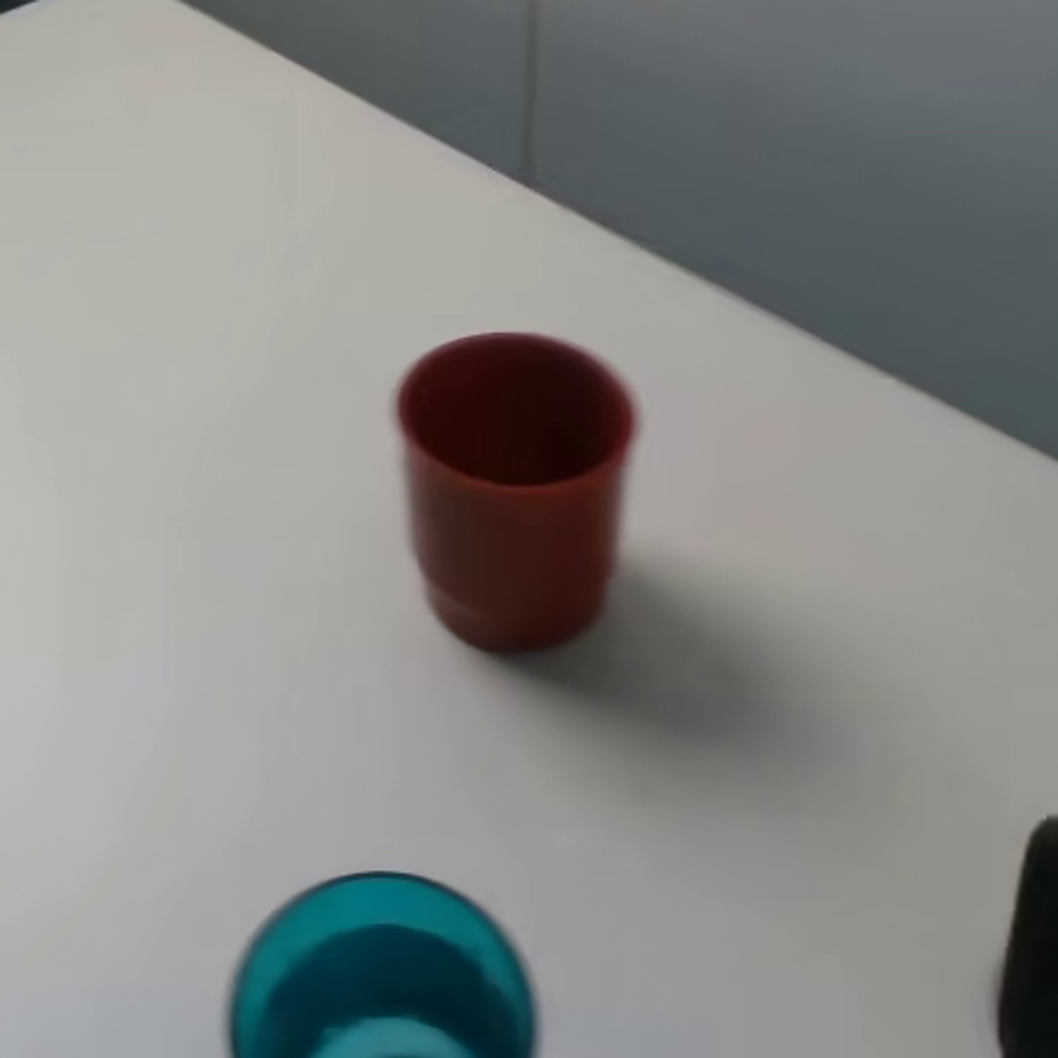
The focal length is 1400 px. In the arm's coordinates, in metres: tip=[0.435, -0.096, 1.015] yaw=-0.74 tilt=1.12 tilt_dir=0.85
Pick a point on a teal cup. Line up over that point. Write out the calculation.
Teal cup: pixel (380, 987)
Spot straight below the gripper: below the image
Error right in the image ~ -0.016 m
Error up in the image ~ 0.092 m
Image right, in the arm's axes = (cos(yaw), sin(yaw)) = (cos(-0.74), sin(-0.74)) = (0.738, -0.674)
Image up, in the arm's axes = (-sin(yaw), cos(yaw)) = (0.674, 0.738)
Move = error right * image right + error up * image up = -0.016 * (0.738, -0.674) + 0.092 * (0.674, 0.738) = (0.050, 0.079) m
Target = tip + move = (0.435, -0.096) + (0.050, 0.079) = (0.485, -0.017) m
Length of the move = sqrt(0.050**2 + 0.079**2) = 0.093 m
Lined up before moving (within 0.02 m)? 0.093 >= 0.02, so no
